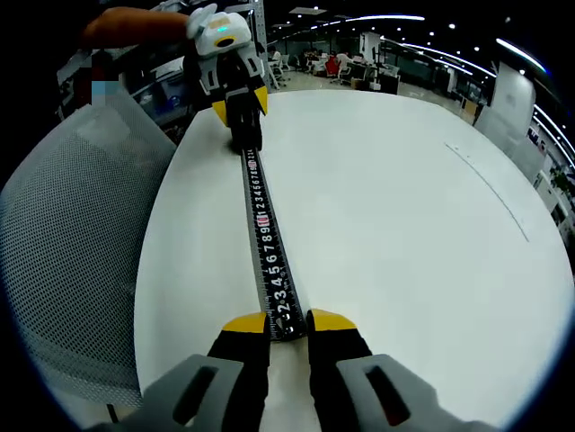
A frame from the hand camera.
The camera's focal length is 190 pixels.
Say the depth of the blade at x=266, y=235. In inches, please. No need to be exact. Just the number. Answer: 6
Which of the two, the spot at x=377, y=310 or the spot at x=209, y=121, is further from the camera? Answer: spot at x=209, y=121
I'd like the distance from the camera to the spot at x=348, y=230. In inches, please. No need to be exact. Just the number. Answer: 7
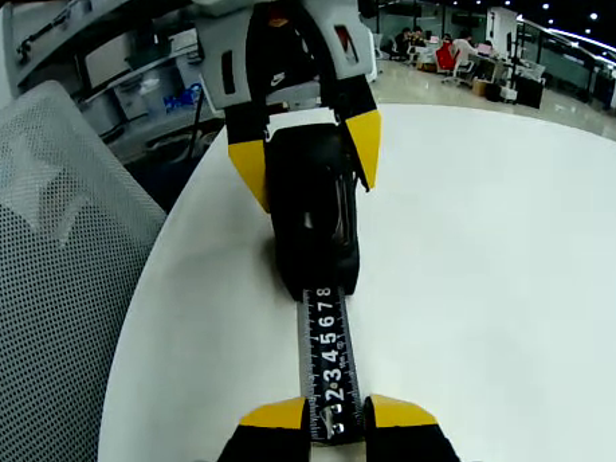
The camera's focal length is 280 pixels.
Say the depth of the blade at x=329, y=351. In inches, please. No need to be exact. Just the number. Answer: 5
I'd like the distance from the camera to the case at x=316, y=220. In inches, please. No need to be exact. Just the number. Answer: 5
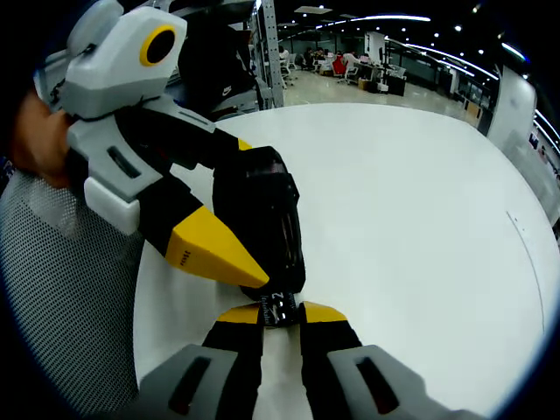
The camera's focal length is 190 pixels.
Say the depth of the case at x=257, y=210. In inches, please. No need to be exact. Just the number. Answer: 4
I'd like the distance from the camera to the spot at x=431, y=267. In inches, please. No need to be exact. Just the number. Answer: 5
